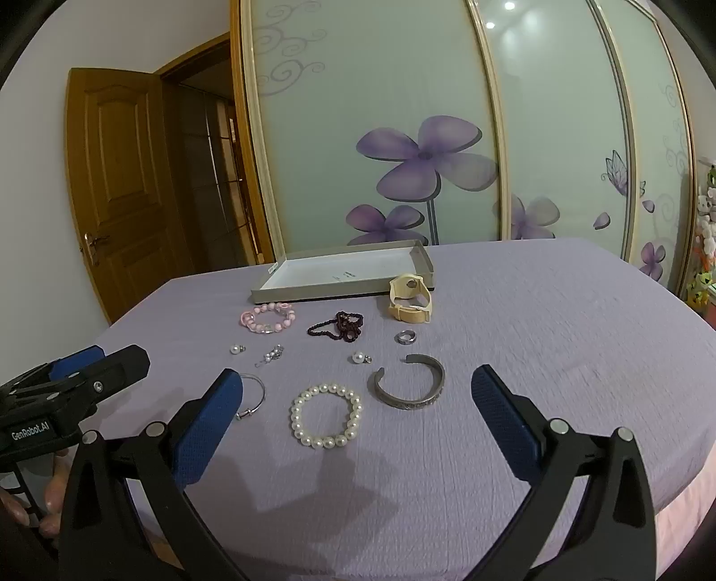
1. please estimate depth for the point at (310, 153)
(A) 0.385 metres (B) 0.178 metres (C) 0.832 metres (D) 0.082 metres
(C)
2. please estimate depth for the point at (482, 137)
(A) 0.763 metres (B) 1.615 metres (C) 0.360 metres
(A)
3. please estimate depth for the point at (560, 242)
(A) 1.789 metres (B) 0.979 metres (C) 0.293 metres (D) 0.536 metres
(D)
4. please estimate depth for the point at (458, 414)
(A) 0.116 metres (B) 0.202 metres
(B)
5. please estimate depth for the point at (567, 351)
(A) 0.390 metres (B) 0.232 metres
(B)
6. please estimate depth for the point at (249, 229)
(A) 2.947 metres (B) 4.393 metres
(A)
